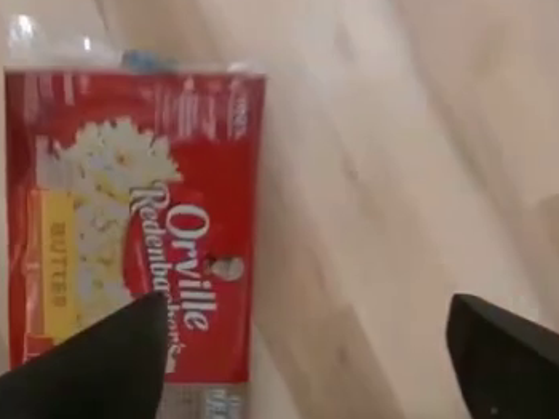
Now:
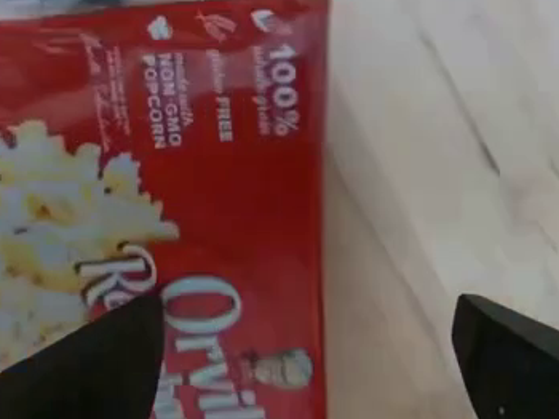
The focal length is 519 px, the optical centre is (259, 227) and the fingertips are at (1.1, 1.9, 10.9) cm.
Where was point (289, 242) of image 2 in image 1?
[237, 194]
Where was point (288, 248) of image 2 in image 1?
[236, 197]
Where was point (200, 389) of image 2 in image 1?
[181, 274]
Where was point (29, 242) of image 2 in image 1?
[110, 174]
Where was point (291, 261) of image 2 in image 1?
[237, 204]
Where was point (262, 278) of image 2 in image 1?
[221, 211]
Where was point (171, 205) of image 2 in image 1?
[181, 165]
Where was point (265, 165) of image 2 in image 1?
[228, 152]
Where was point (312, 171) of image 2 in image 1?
[250, 159]
